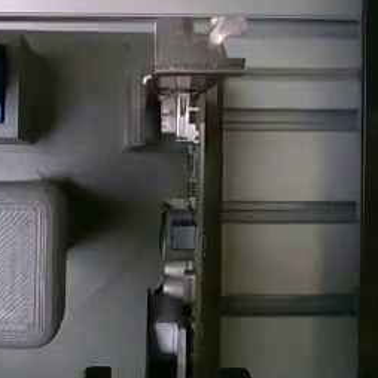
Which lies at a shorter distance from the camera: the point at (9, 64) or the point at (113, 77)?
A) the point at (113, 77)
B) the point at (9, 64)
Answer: B
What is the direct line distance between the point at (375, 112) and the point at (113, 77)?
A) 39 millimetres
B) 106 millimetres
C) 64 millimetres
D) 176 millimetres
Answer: B
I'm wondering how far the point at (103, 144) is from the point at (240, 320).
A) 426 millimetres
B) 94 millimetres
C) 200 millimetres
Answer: B
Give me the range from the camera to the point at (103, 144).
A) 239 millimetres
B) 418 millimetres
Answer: A
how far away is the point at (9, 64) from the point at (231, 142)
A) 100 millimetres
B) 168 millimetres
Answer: A
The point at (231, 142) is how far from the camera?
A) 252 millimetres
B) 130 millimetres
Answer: A
